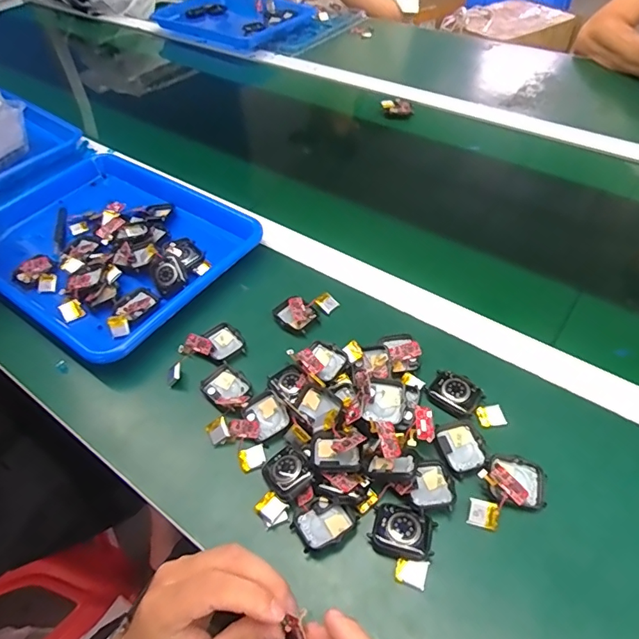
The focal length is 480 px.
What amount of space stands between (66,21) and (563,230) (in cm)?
132.3

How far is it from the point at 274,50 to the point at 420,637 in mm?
1004

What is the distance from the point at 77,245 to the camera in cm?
57.7

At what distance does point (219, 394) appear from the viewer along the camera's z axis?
452 mm

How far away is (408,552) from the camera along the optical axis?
35.1 centimetres

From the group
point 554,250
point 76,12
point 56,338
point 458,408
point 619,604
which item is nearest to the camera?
point 619,604

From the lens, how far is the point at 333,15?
42.30 inches

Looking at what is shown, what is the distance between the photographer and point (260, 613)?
26.6 centimetres

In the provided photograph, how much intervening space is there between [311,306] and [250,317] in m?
0.07

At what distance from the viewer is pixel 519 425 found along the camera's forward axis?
42.0 cm

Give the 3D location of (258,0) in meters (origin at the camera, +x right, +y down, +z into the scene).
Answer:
(-0.138, -0.729, 1.092)

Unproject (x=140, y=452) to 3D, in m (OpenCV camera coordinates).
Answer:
(-0.160, 0.119, 0.427)

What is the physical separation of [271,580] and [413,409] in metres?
0.18

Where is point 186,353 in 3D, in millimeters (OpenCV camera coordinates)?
(-135, 34, 482)

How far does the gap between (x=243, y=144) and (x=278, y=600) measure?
4.462 feet

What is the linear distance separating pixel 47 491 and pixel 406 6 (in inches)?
47.87

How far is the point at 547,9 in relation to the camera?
215.1cm

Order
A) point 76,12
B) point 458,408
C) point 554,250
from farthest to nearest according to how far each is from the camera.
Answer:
point 76,12, point 554,250, point 458,408

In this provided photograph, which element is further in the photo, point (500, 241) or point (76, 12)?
point (76, 12)

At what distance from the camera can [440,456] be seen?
0.40m

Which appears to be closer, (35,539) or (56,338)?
(56,338)

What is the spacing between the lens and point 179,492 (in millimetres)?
400

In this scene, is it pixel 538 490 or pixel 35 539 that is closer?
pixel 538 490
